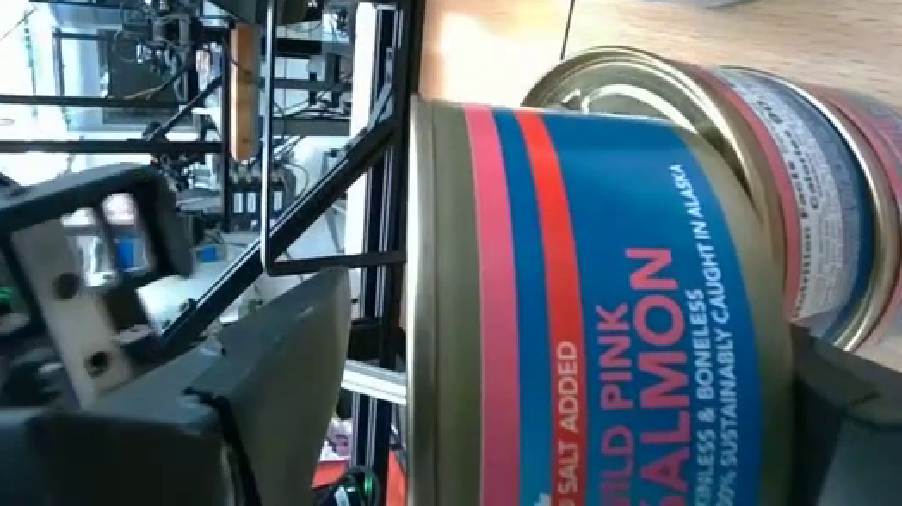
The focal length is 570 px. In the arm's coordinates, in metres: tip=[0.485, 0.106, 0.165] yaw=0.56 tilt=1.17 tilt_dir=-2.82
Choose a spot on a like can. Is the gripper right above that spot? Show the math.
Like can: at (839, 205)
Where the gripper would land: (878, 242)
Offset right in the picture ≈ 0.020 m, after correcting for the viewing angle (in raw pixels, the point is left of the landing spot)
Offset up in the picture ≈ 0.016 m
Picture right, in the arm's axes = (cos(yaw), sin(yaw)) = (cos(0.56), sin(0.56)) = (0.847, 0.531)
Picture up, in the arm's axes = (-sin(yaw), cos(yaw)) = (-0.531, 0.847)
Move = offset right · picture right + offset up · picture up = 0.020 · (0.847, 0.531) + 0.016 · (-0.531, 0.847) = (0.008, 0.024) m
Target = tip + move = (0.485, 0.106) + (0.008, 0.024) = (0.493, 0.130) m
Distance to move = √(0.008² + 0.024²) = 0.025 m
Lined up (within 0.02 m)? 0.025 ≥ 0.02, so no
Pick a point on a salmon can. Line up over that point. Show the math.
Salmon can: at (598, 317)
Where the gripper would land: (878, 242)
Offset right in the picture ≈ 0.041 m, after correcting for the viewing angle (in raw pixels, the point is left of the landing spot)
Offset up in the picture ≈ 0.011 m, after correcting for the viewing angle (in raw pixels, the point is below the landing spot)
Picture right, in the arm's axes = (cos(yaw), sin(yaw)) = (cos(0.56), sin(0.56)) = (0.847, 0.531)
Picture up, in the arm's axes = (-sin(yaw), cos(yaw)) = (-0.531, 0.847)
Move = offset right · picture right + offset up · picture up = 0.041 · (0.847, 0.531) + 0.011 · (-0.531, 0.847) = (0.029, 0.031) m
Target = tip + move = (0.485, 0.106) + (0.029, 0.031) = (0.514, 0.137) m
Distance to move = √(0.029² + 0.031²) = 0.042 m
Lined up before moving (within 0.02 m)? 0.042 ≥ 0.02, so no
